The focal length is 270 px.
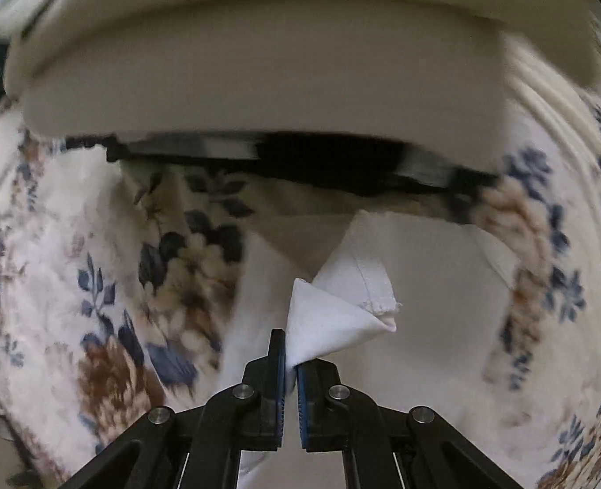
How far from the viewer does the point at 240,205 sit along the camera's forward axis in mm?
203

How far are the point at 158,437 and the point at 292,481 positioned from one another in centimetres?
19.2

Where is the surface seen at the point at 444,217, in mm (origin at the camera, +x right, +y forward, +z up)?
(110, 187, 23)

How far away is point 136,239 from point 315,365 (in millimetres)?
197

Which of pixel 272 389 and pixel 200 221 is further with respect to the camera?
pixel 200 221

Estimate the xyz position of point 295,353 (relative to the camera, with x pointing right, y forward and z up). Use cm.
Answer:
(-0.2, 10.5, -4.5)

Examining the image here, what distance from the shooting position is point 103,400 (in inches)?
7.84

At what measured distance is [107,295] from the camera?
0.684 ft

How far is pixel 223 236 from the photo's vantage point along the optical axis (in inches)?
8.03

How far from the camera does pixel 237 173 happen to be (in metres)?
0.205

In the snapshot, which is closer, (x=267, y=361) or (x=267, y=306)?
(x=267, y=361)

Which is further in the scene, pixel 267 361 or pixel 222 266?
pixel 222 266

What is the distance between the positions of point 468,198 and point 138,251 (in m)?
0.284

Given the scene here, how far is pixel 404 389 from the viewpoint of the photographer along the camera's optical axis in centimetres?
17.4

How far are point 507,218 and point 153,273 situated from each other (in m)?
0.309

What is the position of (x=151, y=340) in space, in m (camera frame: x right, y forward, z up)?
(-0.131, 0.200, -0.081)

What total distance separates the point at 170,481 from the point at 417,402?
0.620ft

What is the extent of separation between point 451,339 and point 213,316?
7.39 inches

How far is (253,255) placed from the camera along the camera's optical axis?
198 millimetres

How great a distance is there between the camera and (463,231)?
18.2cm

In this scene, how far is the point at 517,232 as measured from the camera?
0.593ft
